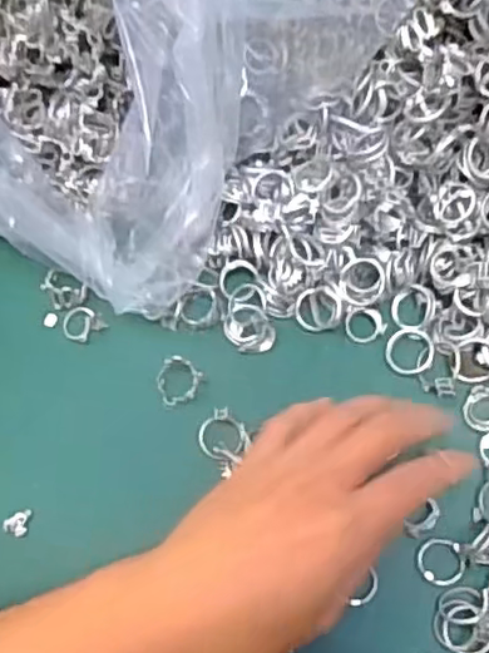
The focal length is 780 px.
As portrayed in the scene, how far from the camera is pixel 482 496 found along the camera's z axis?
34.5cm

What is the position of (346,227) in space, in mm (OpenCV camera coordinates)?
(48, -45, 384)

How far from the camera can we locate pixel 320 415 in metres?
0.32

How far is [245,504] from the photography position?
283mm

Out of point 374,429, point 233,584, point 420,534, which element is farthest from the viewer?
point 420,534

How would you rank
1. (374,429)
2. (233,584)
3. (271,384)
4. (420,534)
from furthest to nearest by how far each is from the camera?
(271,384)
(420,534)
(374,429)
(233,584)

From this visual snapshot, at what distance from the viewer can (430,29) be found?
1.242 feet

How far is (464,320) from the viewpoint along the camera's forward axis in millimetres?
379

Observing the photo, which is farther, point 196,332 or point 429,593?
point 196,332

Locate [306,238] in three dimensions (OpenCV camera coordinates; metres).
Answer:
(0.030, -0.041, 0.392)

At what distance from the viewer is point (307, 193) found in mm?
392

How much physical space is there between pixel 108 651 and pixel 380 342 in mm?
196

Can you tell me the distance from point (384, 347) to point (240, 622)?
0.542 ft

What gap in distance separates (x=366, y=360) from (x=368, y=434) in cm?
8.7

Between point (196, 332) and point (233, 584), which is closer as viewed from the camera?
point (233, 584)

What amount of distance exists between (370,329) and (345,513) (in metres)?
0.13

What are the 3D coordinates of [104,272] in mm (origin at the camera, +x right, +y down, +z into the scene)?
(-63, -23, 356)

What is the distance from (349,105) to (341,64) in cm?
2.7

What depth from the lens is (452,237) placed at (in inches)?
14.87

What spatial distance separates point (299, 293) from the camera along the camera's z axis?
0.39 meters

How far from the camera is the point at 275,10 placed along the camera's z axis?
16.71 inches

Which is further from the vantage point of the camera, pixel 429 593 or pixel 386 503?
pixel 429 593

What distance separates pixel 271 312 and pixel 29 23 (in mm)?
171
